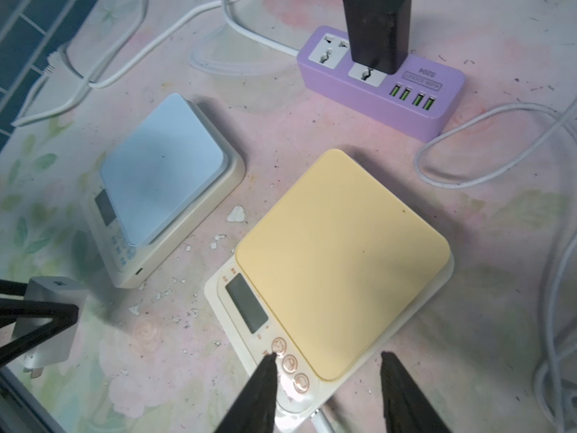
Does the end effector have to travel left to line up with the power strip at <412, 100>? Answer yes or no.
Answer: no
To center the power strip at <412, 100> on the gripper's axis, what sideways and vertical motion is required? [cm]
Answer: It's 7.3 centimetres right and 8.4 centimetres up in the gripper's frame.
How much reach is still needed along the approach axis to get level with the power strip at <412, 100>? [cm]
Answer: Around 16.6 centimetres forward.
